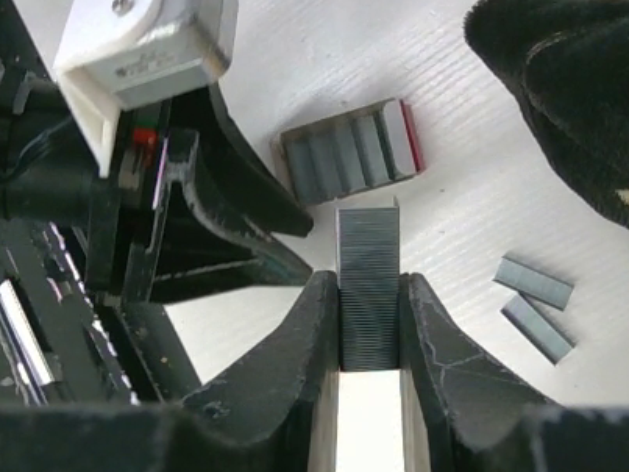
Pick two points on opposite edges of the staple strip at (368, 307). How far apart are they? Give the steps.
True span ≈ 3.4 cm
Opposite edges: (368, 208), (368, 371)
Span in pixels = 371 - 208 = 163 px
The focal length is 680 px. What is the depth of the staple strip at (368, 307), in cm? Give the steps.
Distance from the camera = focal length * true span / span in pixels = 680 * 3.4 / 163 = 14.2 cm
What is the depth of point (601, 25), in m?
0.21
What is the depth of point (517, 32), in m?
0.24
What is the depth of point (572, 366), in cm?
31.8
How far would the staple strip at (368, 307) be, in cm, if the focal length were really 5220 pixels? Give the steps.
Distance from the camera = focal length * true span / span in pixels = 5220 * 3.4 / 163 = 108.9 cm
